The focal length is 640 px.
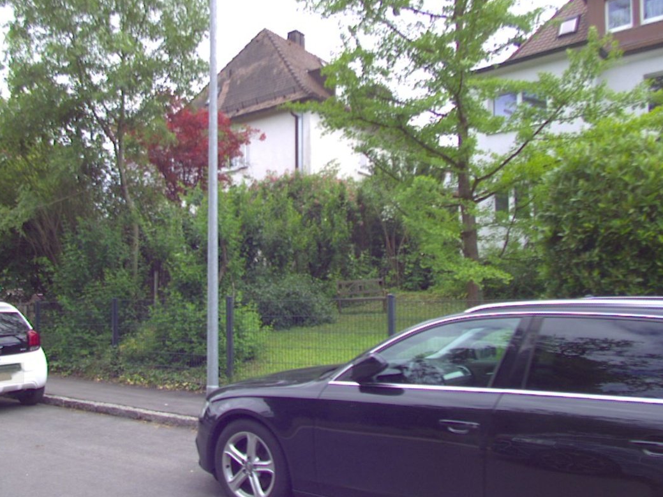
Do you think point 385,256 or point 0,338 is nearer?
point 0,338

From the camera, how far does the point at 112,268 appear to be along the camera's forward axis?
1216 cm

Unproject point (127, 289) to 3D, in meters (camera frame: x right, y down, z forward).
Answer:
(-3.82, 0.74, 11.50)

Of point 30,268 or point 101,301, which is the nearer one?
point 101,301

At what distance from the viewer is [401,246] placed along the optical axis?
21.3 metres

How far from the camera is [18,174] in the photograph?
41.7 ft

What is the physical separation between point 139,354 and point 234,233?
2654 mm

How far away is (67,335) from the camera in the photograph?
13350 mm

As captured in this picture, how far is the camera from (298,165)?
79.1 ft

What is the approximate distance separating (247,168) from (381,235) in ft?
22.6

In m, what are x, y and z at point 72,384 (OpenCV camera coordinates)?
(-4.15, 2.11, 9.64)

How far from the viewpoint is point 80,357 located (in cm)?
1081

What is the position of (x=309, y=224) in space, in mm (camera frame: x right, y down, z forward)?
(-727, -716, 19864)

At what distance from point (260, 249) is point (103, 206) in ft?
12.4

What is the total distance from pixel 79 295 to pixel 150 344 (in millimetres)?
1976

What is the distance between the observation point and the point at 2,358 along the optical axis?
7515mm

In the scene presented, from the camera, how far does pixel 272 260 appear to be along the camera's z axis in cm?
1447

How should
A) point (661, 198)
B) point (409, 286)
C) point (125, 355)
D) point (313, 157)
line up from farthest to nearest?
1. point (313, 157)
2. point (409, 286)
3. point (125, 355)
4. point (661, 198)

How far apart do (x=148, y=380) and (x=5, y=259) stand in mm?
6970

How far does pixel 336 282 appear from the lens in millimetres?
16793

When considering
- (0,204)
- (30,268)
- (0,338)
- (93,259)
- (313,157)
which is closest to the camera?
(0,338)

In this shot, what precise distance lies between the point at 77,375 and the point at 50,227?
247 inches

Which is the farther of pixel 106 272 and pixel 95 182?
pixel 95 182
